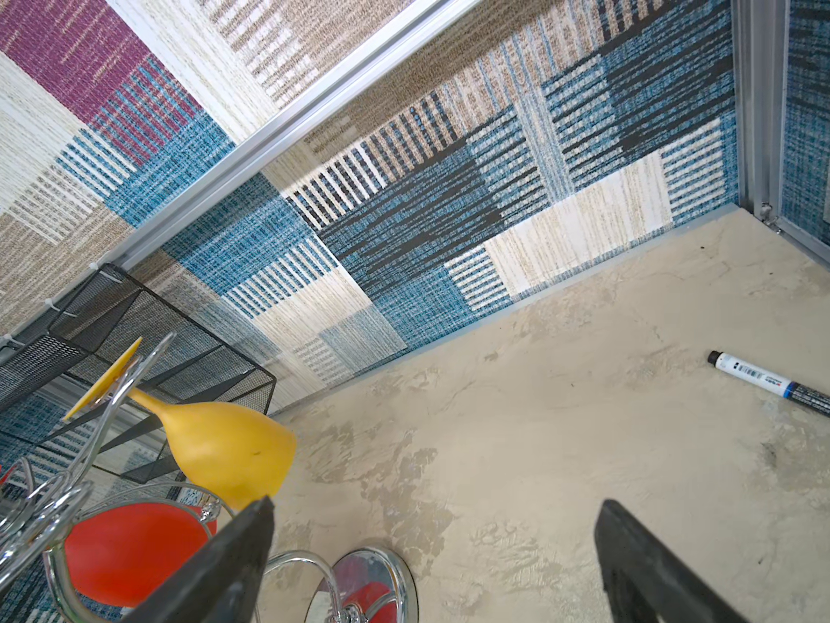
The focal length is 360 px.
If the gripper were to line up with the marker pen near [822, 404], would it shift left or right? Reply in plain English. Horizontally, the marker pen near [822, 404] is offset from the gripper to the right.
What's the distance from my viewpoint to the marker pen near [822, 404] in cm? Reply in plain English. Looking through the camera, the marker pen near [822, 404] is about 30.2 cm away.
